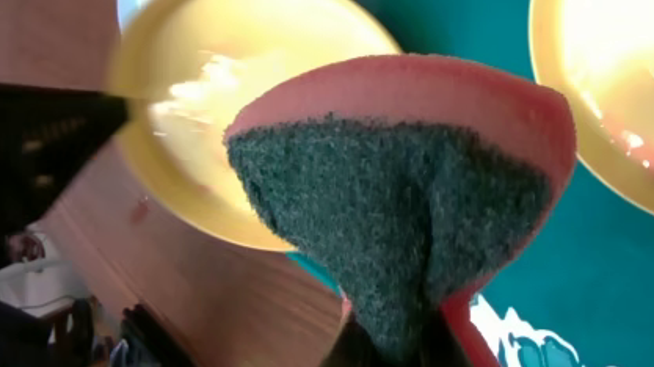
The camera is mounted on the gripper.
Prompt: Can you estimate how wide the sponge at [403, 151] actually is? Report lengths in centimeters. Return JSON.
Response: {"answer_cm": 4.3}

Prompt: which is nearer, the yellow plate at [247, 24] or the sponge at [403, 151]
Return JSON.
Response: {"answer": "sponge"}

